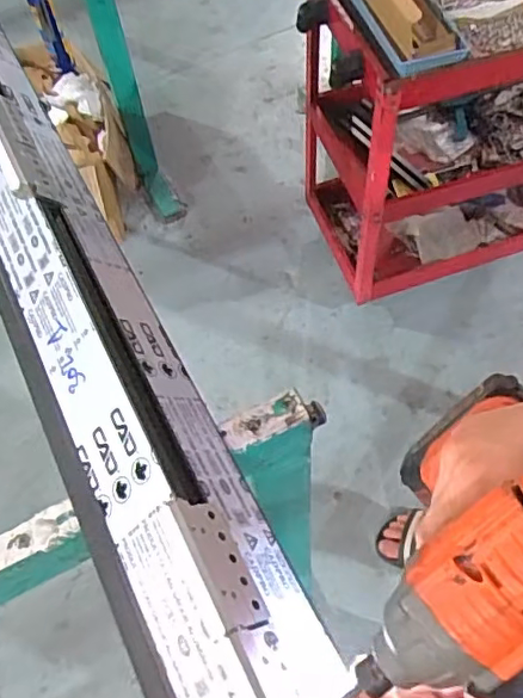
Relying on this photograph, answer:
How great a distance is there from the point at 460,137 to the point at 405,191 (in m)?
0.201

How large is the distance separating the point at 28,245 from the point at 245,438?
0.247 metres

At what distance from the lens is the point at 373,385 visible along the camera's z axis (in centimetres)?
151.5

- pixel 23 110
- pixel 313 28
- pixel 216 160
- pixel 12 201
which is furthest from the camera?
pixel 216 160

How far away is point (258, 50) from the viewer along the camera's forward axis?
2.287m

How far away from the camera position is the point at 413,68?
1032 mm

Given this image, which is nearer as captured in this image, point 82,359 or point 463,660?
point 463,660

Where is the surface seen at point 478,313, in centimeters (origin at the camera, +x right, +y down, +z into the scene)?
(51.9, -8.7, 157.6)

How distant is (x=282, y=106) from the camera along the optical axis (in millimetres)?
2018

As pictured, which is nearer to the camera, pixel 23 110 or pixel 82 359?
pixel 82 359

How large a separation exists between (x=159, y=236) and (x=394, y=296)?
0.658m

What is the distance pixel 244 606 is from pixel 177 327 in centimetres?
125.2

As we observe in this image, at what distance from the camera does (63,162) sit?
647mm

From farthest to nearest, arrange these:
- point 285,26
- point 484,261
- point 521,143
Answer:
point 285,26, point 484,261, point 521,143

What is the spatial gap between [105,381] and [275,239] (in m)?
1.343

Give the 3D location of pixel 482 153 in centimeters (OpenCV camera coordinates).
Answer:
(47.0, -41.6, 137.8)

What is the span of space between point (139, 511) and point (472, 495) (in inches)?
8.34

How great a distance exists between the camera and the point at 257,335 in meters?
1.604

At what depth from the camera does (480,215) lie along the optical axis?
1.612 meters

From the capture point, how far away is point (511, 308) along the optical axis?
1576mm

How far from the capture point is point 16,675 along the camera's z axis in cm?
128.7

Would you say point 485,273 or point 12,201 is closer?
point 12,201

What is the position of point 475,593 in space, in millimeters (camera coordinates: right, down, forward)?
(96, 109, 301)
